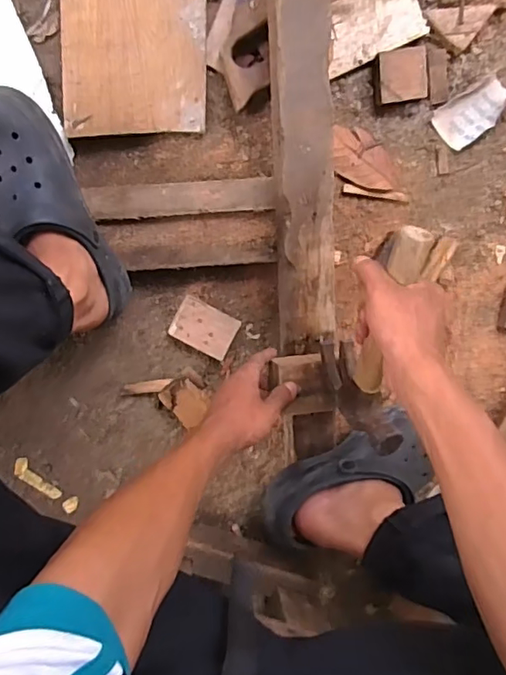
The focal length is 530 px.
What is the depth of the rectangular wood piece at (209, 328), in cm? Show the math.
Endpoints: (176, 311), (232, 341)
True span ≈ 8.3 cm
Apparent span = √((232 − 176)² + (341 − 311)²) = 64 px
Distance from the camera = focal length × true span ÷ apparent span = 530 × 8.3 ÷ 64 = 68.7 cm
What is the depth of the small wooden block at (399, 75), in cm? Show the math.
Endpoints: (402, 47), (402, 102)
True span ≈ 6.8 cm
Apparent span = 102 − 47 = 55 px
Distance from the camera = focal length × true span ÷ apparent span = 530 × 6.8 ÷ 55 = 65.5 cm
